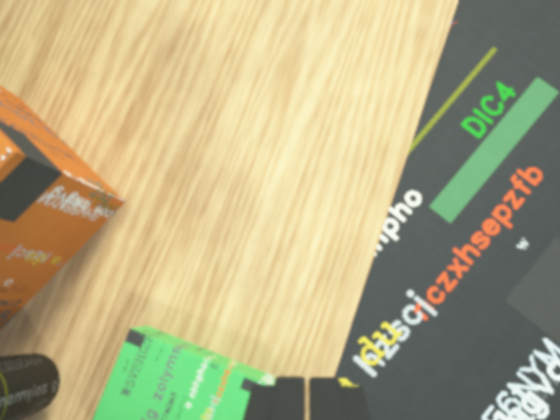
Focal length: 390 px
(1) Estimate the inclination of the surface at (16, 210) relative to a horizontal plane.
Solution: 90 deg
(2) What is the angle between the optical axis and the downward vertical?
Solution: 15 deg
